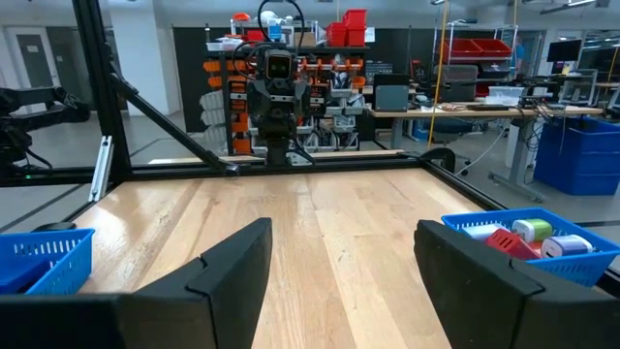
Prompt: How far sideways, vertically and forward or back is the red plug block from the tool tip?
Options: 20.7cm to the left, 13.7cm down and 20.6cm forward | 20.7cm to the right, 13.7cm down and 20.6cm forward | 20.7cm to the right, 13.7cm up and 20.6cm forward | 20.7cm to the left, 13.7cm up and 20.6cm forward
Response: 20.7cm to the right, 13.7cm down and 20.6cm forward

